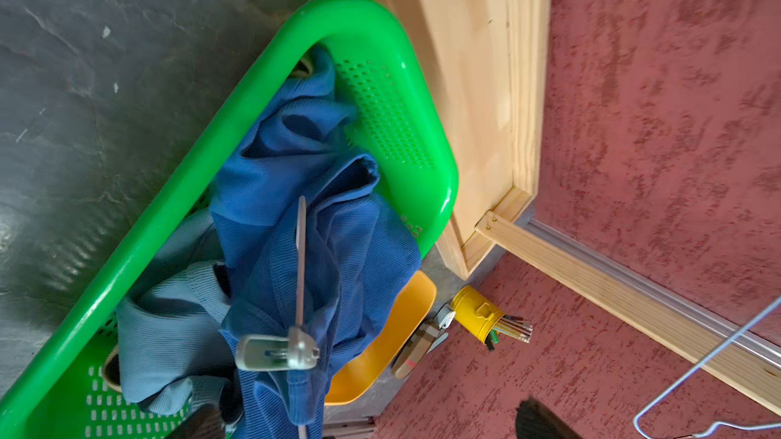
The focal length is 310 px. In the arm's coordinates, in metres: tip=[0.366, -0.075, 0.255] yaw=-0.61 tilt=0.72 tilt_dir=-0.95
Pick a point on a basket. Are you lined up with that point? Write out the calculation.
Basket: pixel (63, 437)
Where the gripper would land if lowered straight down: (172, 152)
Error right in the image ~ -0.139 m
Error up in the image ~ -0.133 m
Image right, in the arm's axes = (cos(yaw), sin(yaw)) = (cos(-0.61), sin(-0.61)) = (0.820, -0.573)
Image up, in the arm's axes = (-sin(yaw), cos(yaw)) = (0.573, 0.820)
Move = error right * image right + error up * image up = -0.139 * (0.820, -0.573) + (-0.133) * (0.573, 0.820) = (-0.190, -0.029) m
Goal = tip + move = (0.366, -0.075) + (-0.190, -0.029) = (0.176, -0.104) m
Distance to move = sqrt((-0.190)**2 + (-0.029)**2) = 0.192 m
Lined up (within 0.02 m)? 0.192 >= 0.02, so no
